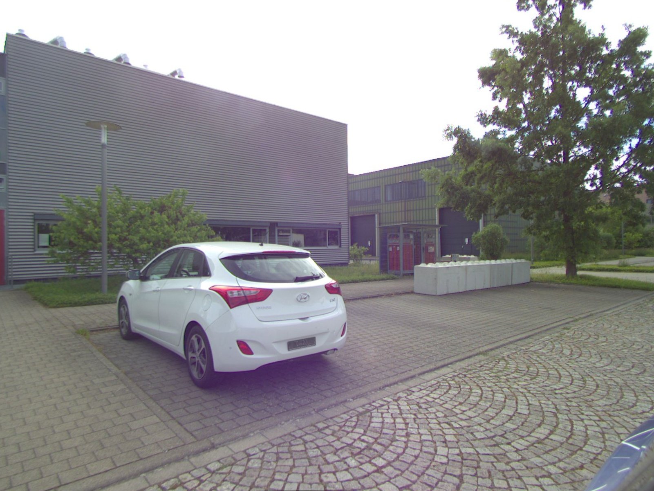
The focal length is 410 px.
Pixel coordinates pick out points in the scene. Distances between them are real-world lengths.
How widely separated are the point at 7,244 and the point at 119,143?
17.7 ft

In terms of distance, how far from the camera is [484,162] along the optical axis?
1678 cm

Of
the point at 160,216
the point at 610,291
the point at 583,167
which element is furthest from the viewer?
the point at 583,167

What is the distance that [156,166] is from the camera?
56.3 feet

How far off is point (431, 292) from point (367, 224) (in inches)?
1544

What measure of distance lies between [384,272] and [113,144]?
12.1 metres

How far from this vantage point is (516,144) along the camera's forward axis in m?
15.4

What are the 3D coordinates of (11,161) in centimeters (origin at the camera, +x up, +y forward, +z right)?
(284, 1375, -1110)

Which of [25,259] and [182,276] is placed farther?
[25,259]

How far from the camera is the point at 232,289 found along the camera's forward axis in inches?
157

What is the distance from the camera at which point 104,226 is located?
419 inches

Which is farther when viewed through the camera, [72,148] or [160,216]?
[72,148]

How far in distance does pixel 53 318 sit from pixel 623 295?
1411 centimetres

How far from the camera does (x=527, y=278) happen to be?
15.9 metres

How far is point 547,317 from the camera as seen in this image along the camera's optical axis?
26.8 feet

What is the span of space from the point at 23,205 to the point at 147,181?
4.55m

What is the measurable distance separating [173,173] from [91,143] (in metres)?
3.32

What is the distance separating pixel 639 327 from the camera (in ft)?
24.6

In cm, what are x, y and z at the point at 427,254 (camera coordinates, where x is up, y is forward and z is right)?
(-40, 1936, 472)

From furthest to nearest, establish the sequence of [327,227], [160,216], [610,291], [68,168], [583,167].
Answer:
[327,227]
[583,167]
[68,168]
[610,291]
[160,216]

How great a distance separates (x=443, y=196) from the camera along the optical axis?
16755 mm

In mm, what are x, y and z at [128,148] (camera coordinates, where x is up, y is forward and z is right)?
(3844, 16389, -8220)

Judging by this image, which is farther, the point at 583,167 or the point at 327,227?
the point at 327,227
